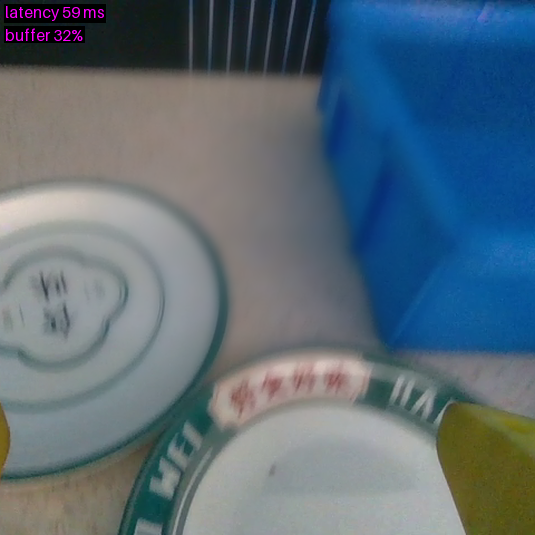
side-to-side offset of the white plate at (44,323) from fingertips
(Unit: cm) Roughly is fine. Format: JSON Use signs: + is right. {"right_cm": -9}
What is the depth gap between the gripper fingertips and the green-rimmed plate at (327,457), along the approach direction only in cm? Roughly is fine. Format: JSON {"result_cm": 6}
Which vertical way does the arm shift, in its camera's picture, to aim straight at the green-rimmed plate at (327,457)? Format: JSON {"result": "down"}
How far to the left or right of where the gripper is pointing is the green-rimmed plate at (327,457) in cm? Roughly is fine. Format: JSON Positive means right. {"right_cm": 5}
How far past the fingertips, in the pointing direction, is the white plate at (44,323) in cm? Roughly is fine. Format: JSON {"result_cm": 12}
